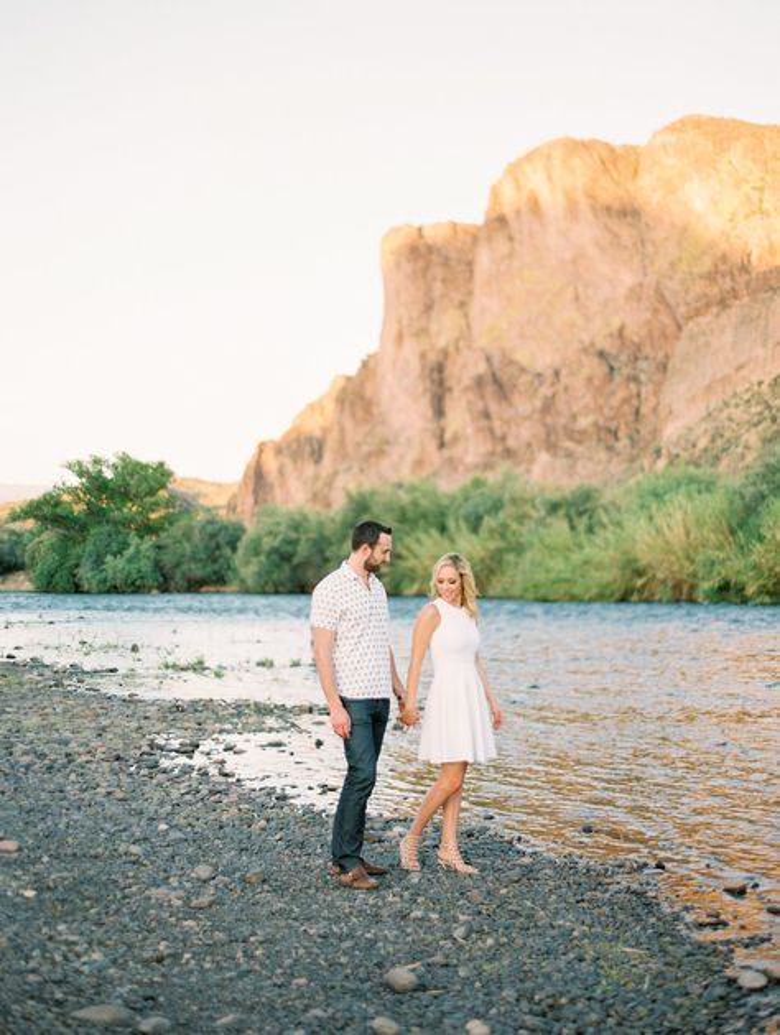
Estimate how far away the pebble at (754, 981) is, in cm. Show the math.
Edges: (736, 980), (768, 980)
Physical size ≈ 14.9 cm
Apparent size = 768 − 736 = 32 px
Focal length ≈ 1150 px
Distance from the camera = focal length × physical size / apparent size = 1150 × 14.9 / 32 = 535.5 cm
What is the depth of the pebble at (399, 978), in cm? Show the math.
Edges: (383, 980), (419, 980)
Physical size ≈ 16.0 cm
Apparent size = 419 − 383 = 36 px
Distance from the camera = focal length × physical size / apparent size = 1150 × 16.0 / 36 = 511.1 cm
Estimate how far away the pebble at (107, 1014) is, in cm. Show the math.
Edges: (72, 1016), (133, 1016)
Physical size ≈ 24.0 cm
Apparent size = 133 − 72 = 61 px
Distance from the camera = focal length × physical size / apparent size = 1150 × 24.0 / 61 = 452.5 cm
